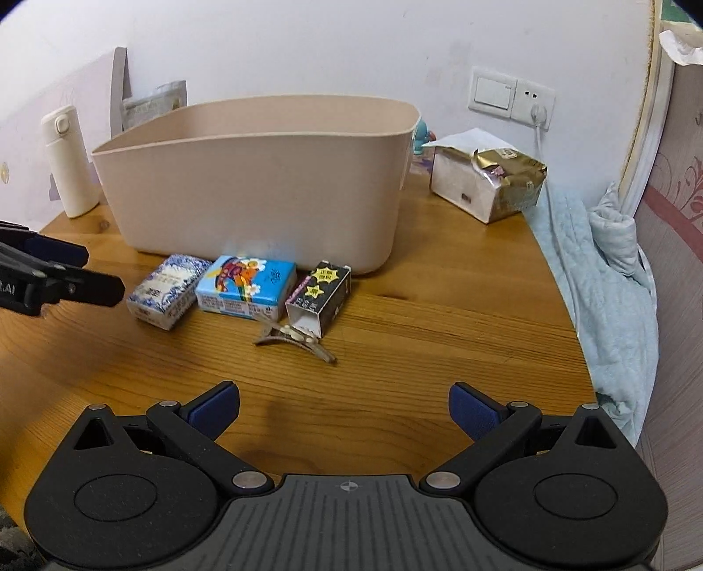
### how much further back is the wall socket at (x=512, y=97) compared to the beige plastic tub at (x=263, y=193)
Around 0.270 m deeper.

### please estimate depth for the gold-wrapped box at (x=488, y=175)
Around 0.317 m.

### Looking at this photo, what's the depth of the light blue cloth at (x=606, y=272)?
About 0.367 m from the camera.

